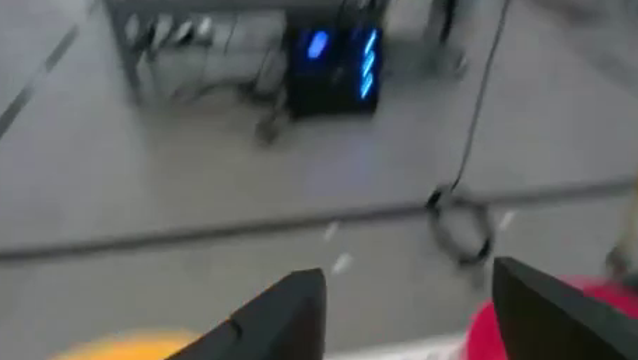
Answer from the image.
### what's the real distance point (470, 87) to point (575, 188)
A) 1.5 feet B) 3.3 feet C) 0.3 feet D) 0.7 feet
B

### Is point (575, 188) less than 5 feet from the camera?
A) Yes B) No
B

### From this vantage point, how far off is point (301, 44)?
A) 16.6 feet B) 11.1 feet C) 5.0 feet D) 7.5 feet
D

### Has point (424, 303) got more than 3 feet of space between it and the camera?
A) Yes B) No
A

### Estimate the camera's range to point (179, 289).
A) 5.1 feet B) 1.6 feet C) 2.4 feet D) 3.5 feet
A

